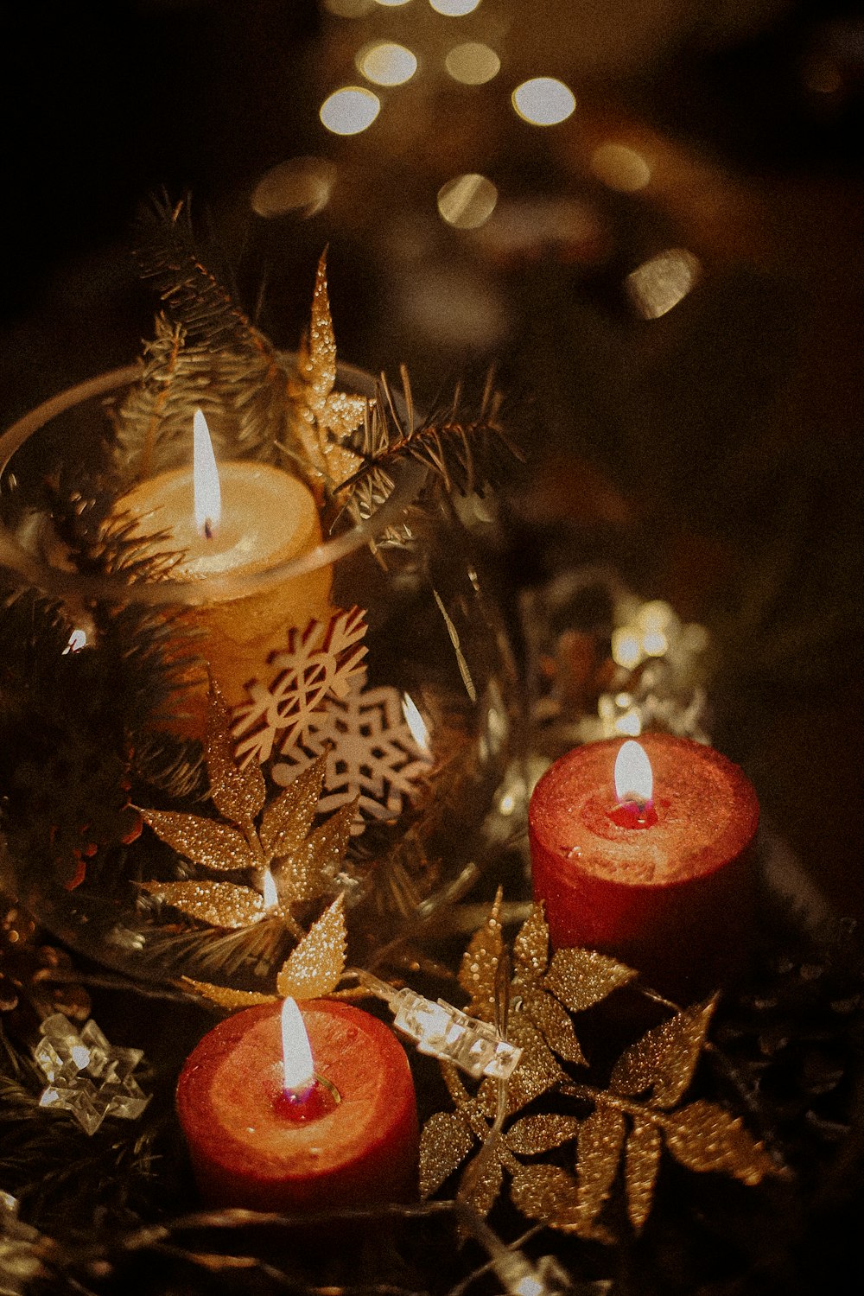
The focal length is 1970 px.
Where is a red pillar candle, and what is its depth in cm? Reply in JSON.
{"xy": [648, 860], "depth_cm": 48.9}
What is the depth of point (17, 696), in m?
0.47
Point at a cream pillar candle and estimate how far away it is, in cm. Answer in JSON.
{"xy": [232, 557], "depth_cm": 51.2}
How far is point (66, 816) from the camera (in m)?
0.47
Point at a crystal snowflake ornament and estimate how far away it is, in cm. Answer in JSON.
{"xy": [454, 1036], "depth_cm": 47.3}
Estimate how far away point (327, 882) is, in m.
0.51
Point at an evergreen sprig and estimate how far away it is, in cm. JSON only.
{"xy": [199, 358], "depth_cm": 53.9}
